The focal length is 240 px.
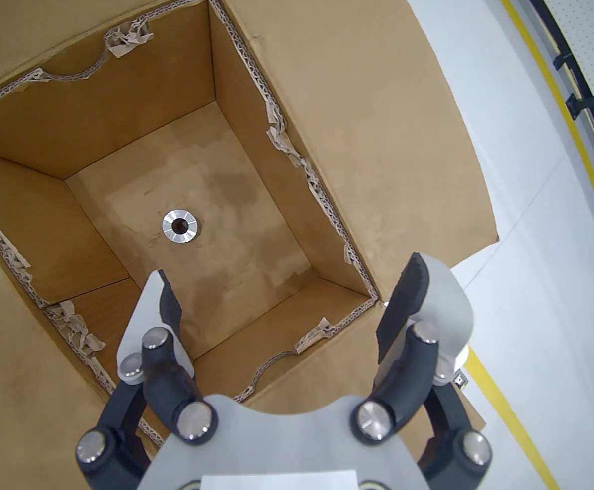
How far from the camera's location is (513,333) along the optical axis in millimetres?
1286

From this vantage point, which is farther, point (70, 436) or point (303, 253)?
point (303, 253)

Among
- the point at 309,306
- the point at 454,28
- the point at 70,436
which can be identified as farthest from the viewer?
the point at 454,28

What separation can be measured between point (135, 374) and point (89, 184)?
0.328 m

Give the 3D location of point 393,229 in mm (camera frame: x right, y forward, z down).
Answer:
(82, 211, -11)

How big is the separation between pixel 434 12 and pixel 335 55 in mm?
1539

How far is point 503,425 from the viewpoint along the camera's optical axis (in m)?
1.303

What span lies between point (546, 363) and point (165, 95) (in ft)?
7.262

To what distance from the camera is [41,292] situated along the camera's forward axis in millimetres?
162

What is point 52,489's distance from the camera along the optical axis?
0.504 feet

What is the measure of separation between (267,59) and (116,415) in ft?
0.780

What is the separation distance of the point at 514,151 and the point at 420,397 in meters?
1.760

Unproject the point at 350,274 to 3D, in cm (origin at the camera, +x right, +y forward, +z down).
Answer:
(5.1, 24.4, 3.3)

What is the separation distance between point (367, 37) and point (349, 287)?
0.234m

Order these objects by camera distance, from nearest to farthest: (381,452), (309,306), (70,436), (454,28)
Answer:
(381,452), (70,436), (309,306), (454,28)

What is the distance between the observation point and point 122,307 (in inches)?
9.95

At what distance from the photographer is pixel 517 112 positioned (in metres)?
1.284

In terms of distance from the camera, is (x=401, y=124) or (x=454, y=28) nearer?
(x=401, y=124)

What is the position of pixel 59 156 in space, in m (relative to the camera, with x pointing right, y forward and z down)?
(-0.258, 0.242, -0.095)

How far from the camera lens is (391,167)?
203 mm

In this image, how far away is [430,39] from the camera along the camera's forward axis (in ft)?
3.698

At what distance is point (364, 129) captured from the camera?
0.199 m
